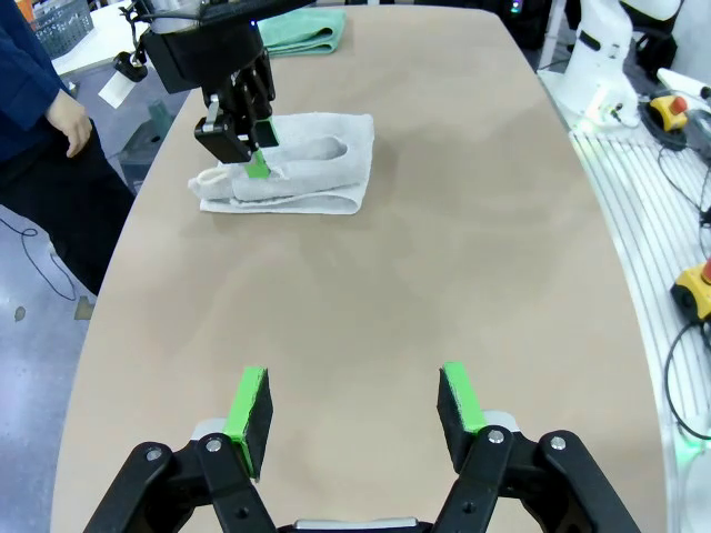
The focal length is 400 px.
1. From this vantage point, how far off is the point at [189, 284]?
40.3cm
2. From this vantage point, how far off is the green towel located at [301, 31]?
65.8cm
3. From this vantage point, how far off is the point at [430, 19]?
71.8cm
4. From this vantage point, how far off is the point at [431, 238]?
41.9cm
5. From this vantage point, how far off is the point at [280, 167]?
46.7cm
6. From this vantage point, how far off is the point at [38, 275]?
152.5cm
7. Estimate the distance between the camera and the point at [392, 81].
58.1cm
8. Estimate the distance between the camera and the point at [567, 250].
40.4cm
